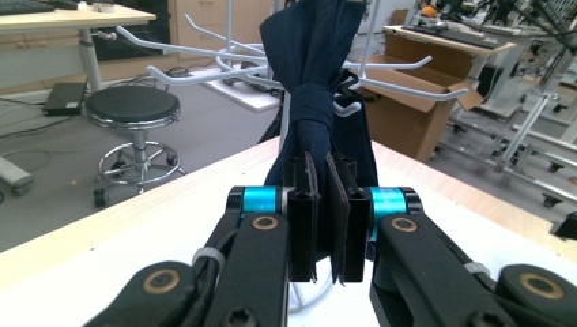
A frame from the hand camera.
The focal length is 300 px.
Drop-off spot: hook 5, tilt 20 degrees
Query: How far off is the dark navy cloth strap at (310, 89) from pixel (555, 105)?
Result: 436.4 centimetres.
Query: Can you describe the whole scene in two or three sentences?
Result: A black two-jawed gripper with bright blue parts is closed around a bundle of dark navy fabric that looks like a folded umbrella, in front of a white wire rack with curved arms. The rack stands on a white and light wood tabletop. Behind it are a round black stool on wheels, a cardboard box and some workbenches.
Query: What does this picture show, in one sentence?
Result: A robot-style gripper holds a dark navy fabric bundle, which looks like a folded umbrella, beside a white rack on a table in a workroom.
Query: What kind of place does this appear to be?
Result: A lab or workshop
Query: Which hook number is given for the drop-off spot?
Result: Hook 5
